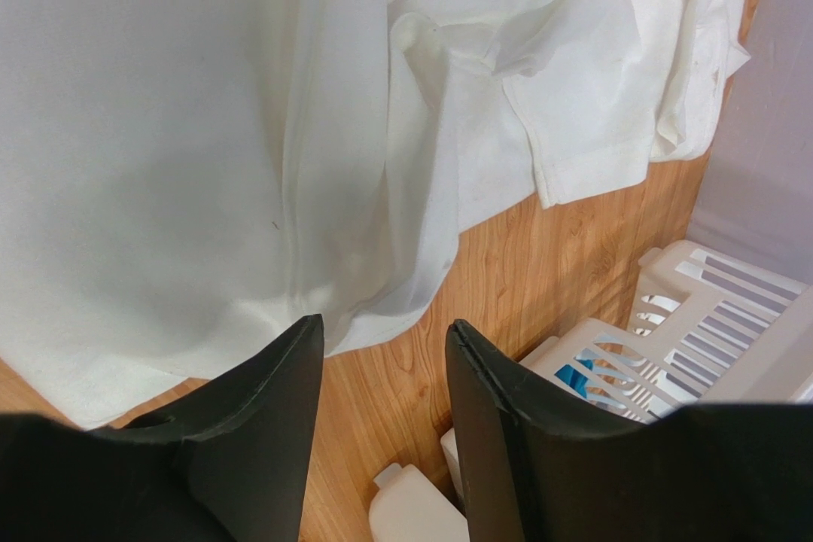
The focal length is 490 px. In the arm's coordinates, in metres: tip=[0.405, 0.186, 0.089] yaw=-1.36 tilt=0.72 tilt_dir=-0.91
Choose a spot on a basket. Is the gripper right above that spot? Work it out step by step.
Basket: at (701, 328)
Where the gripper would land: (368, 312)
Error right in the picture ≈ 0.281 m
Error up in the picture ≈ -0.141 m
Picture right, in the arm's axes = (cos(yaw), sin(yaw)) = (cos(-1.36), sin(-1.36)) = (0.209, -0.978)
Picture up, in the arm's axes = (-sin(yaw), cos(yaw)) = (0.978, 0.209)
Move = error right × picture right + error up × picture up = 0.281 × (0.209, -0.978) + (-0.141) × (0.978, 0.209) = (-0.079, -0.304) m
New position = tip + move = (0.405, 0.186) + (-0.079, -0.304) = (0.326, -0.118) m
Distance to move = √((-0.079)² + (-0.304)²) = 0.314 m
Lined up (within 0.02 m)? 0.314 ≥ 0.02, so no
